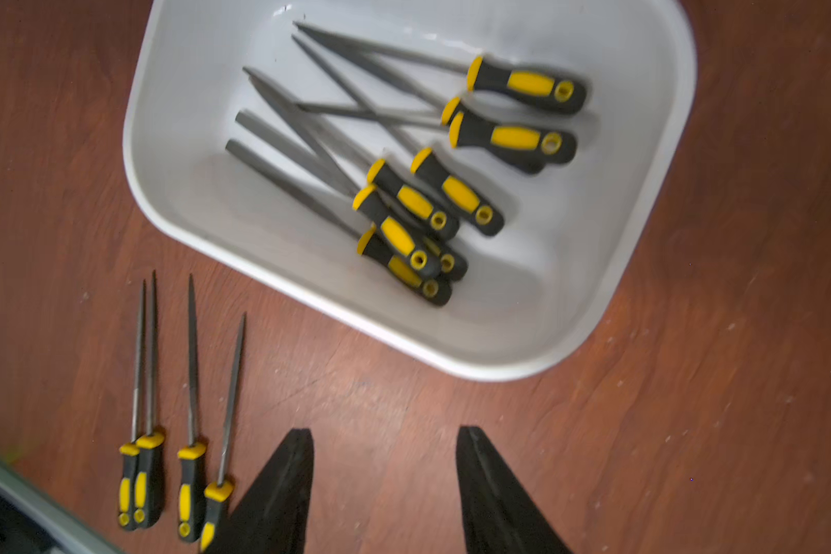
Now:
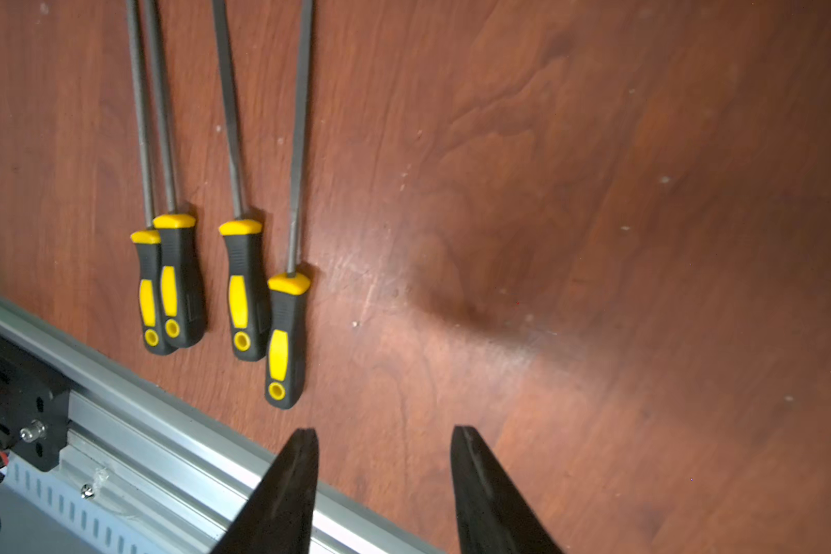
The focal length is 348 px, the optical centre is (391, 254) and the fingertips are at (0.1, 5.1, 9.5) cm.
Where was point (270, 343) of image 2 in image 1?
[202, 531]
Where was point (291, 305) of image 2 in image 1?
[218, 506]
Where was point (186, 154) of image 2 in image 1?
[163, 396]
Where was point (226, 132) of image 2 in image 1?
[188, 388]
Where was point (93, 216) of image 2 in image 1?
[94, 423]
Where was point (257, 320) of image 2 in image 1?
[196, 515]
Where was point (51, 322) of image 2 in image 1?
[48, 491]
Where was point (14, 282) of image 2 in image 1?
[25, 458]
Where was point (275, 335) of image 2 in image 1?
[206, 526]
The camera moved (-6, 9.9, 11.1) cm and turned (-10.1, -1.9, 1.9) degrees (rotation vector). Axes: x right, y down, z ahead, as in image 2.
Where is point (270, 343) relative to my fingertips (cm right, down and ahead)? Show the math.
Same point in image 1: (202, 531)
Lens distortion: small, but non-square pixels can throw off triangulation
Estimated depth ≈ 15.6 cm
Right of the camera ≈ -5.4 cm
Down from the camera ≈ 3.7 cm
From the fingertips = (right, down, depth) - fingertips = (-5.4, 3.7, 15.6) - (0.1, 5.1, 9.5) = (-5.5, -1.4, 6.1) cm
Would the fingertips close on that exact spot? no
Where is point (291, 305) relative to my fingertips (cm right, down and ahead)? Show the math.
Same point in image 1: (218, 506)
Lens distortion: small, but non-square pixels can throw off triangulation
Estimated depth ≈ 15.1 cm
Right of the camera = (x - centre x) * depth / focal length = (291 - 391) * 15.1 / 348 = -4.3 cm
Down from the camera = (y - centre y) * depth / focal length = (305 - 254) * 15.1 / 348 = 2.2 cm
From the fingertips = (right, down, depth) - fingertips = (-4.3, 2.2, 15.1) - (0.1, 5.1, 9.5) = (-4.4, -2.9, 5.6) cm
Would the fingertips close on that exact spot? no
